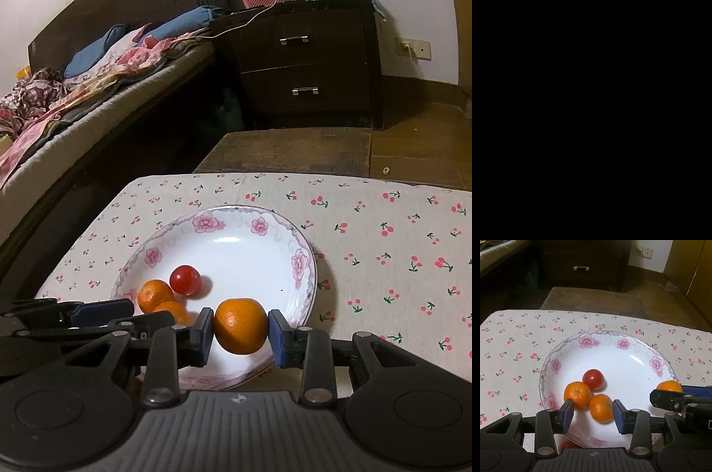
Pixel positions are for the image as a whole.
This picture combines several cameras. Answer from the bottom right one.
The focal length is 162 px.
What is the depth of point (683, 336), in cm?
32.7
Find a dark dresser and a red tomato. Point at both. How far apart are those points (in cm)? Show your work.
Dark dresser: at (582, 254), depth ~ 77.6 cm
Red tomato: at (593, 379), depth ~ 20.4 cm
Offset in the image plane ~ 66.4 cm
Depth offset = 77.6 - 20.4 = 57.2 cm
Distance = sqrt(offset in the image plane**2 + depth offset**2) = sqrt(66.4**2 + 57.2**2) = 87.6 cm
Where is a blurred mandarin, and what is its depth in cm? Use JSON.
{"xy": [601, 407], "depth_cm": 17.4}
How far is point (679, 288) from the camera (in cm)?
100.2
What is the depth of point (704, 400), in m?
0.096
